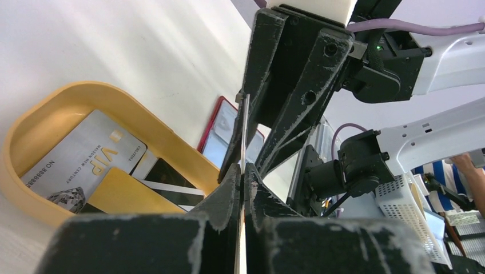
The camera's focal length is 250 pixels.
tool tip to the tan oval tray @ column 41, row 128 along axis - 38 mm
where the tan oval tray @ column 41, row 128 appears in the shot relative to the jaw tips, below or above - above
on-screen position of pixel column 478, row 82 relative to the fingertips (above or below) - above
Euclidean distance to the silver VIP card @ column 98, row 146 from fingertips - 129 mm
